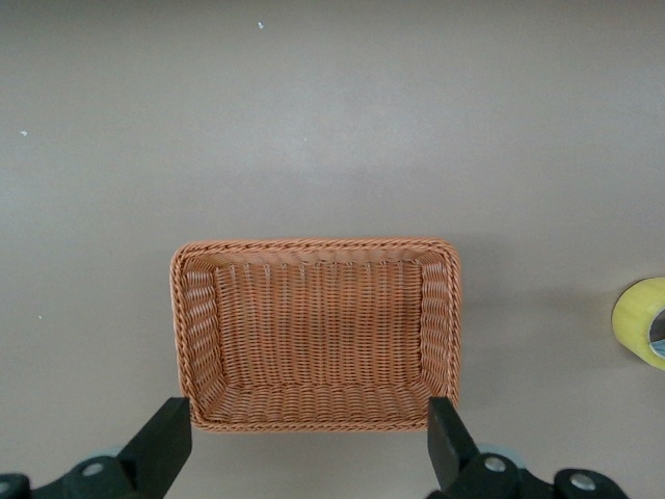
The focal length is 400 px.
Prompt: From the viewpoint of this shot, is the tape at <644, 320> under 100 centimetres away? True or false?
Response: true

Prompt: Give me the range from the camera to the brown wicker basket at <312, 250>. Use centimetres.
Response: 46.9 centimetres

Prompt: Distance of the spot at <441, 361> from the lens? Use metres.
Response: 0.507 metres

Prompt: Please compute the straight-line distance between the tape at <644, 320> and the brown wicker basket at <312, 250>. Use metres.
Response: 0.416 metres

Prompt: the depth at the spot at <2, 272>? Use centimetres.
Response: 53.9 centimetres

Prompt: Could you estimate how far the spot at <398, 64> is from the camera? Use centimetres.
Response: 49.6 centimetres

